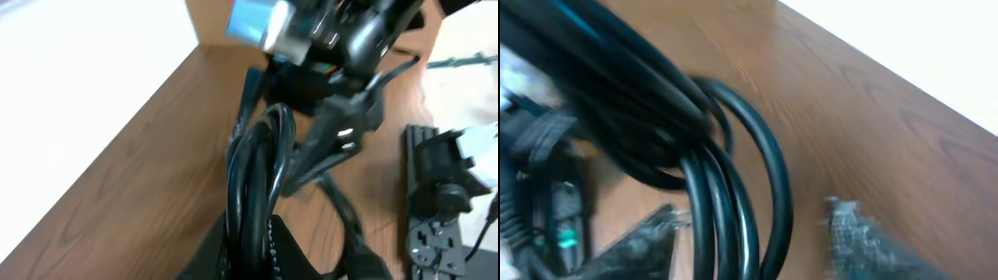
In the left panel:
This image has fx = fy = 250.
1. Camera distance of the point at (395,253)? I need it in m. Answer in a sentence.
The range from the camera to the point at (395,253) is 0.405 metres.
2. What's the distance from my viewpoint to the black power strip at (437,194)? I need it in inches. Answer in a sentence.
The estimated depth of the black power strip at (437,194) from the camera is 13.0 inches.
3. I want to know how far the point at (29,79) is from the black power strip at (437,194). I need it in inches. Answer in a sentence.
A straight line from the point at (29,79) to the black power strip at (437,194) would be 29.7 inches long.
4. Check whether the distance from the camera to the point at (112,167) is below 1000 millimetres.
yep
